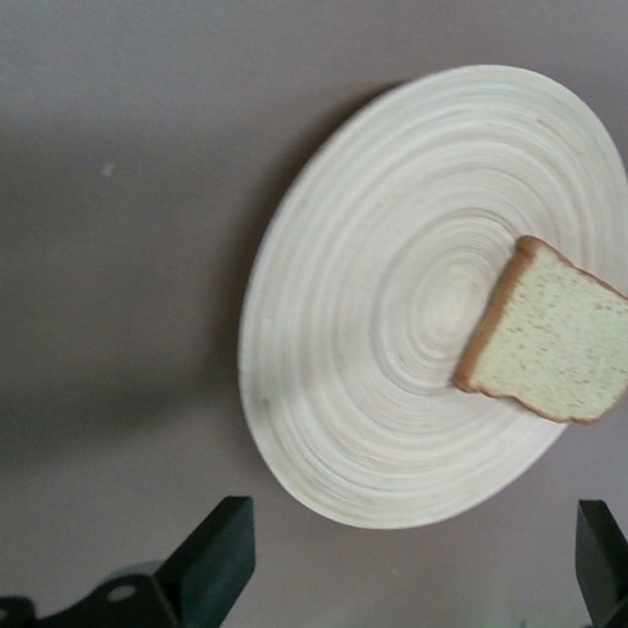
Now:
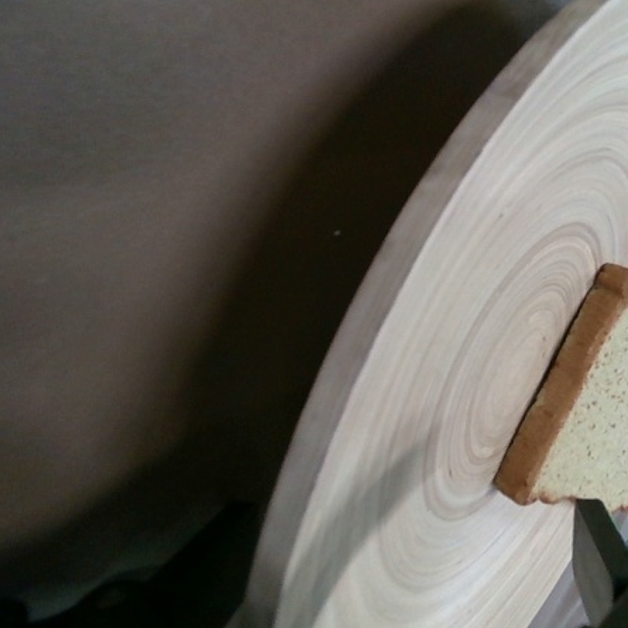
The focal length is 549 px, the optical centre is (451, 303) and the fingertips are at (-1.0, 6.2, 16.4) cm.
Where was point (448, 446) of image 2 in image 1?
[393, 339]
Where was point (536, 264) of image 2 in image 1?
[441, 233]
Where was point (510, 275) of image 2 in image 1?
[414, 238]
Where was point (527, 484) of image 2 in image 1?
[466, 378]
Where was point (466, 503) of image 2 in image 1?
[425, 386]
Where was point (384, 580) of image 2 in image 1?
[351, 404]
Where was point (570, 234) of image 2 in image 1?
[470, 215]
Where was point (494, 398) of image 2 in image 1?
[432, 317]
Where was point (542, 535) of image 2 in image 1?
[510, 433]
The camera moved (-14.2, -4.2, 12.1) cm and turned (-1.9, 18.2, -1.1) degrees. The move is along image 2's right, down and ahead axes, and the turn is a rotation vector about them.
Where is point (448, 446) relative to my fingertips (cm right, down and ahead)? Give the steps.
Match in image 1: (393, 339)
Lens distortion: small
Without the rotation = (393, 339) rotated by (1.9, -18.2, 1.1) degrees = (204, 320)
Parallax in x = 204 - 448 = -244 px
Pixels from centre = 204 - 451 = -247 px
Depth = (focal length * move right - pixels from centre * move ahead) / parallax = (549 * (-14.2) - (-247) * 12.1) / (-244) = (-7795.8 - (-2988.7)) / (-244) = -4807.1 / (-244) = 19.7 cm
Right of the camera = (x - centre x) * depth / focal length = (448 - 451) * 19.7 / 549 = -0.1 cm
Down from the camera = (y - centre y) * depth / focal length = (446 - 303) * 19.7 / 549 = 5.1 cm
Offset = (right, down, depth) - fingertips = (-0.1, 5.1, 19.7) - (-1.0, 6.2, 16.4) = (0.9, -1.1, 3.3) cm
Is that point where the fingertips would close? no
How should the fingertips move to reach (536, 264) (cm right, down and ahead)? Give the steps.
Match in image 1: (441, 233)
Lens distortion: small
Without the rotation = (441, 233) rotated by (1.9, -18.2, 1.1) degrees = (260, 208)
Parallax in x = 260 - 536 = -276 px
Pixels from centre = 260 - 451 = -191 px
Depth = (focal length * move right - pixels from centre * move ahead) / parallax = (549 * (-14.2) - (-191) * 12.1) / (-276) = (-7795.8 - (-2311.1)) / (-276) = -5484.7 / (-276) = 19.9 cm
Right of the camera = (x - centre x) * depth / focal length = (536 - 451) * 19.9 / 549 = 3.1 cm
Down from the camera = (y - centre y) * depth / focal length = (264 - 303) * 19.9 / 549 = -1.4 cm
Offset = (right, down, depth) - fingertips = (3.1, -1.4, 19.9) - (-1.0, 6.2, 16.4) = (4.1, -7.6, 3.5) cm
Is that point where the fingertips would close? no
